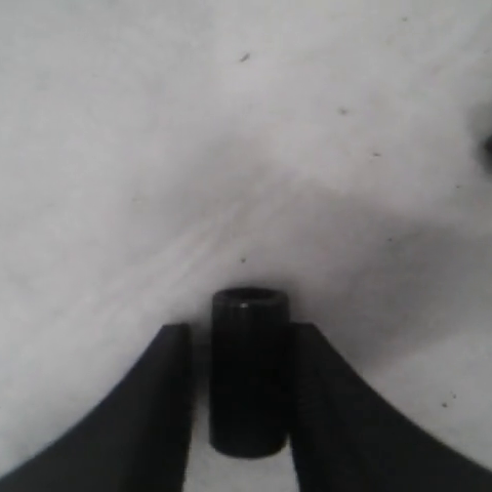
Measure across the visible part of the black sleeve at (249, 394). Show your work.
Real span ≈ 3.7 cm
Edge pixels: (248, 458), (251, 287)
Span in the image = √((251 − 248)² + (458 − 287)²) = 171 px
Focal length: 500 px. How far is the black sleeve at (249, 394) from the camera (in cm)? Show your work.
Distance from the camera = focal length × real span ÷ span in the image = 500 × 3.7 ÷ 171 = 10.8 cm
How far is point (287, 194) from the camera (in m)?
0.125
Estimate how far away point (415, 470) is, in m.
0.063
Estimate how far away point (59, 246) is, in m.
0.122
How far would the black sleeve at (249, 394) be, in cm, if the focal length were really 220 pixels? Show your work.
Distance from the camera = focal length × real span ÷ span in the image = 220 × 3.7 ÷ 171 = 4.8 cm
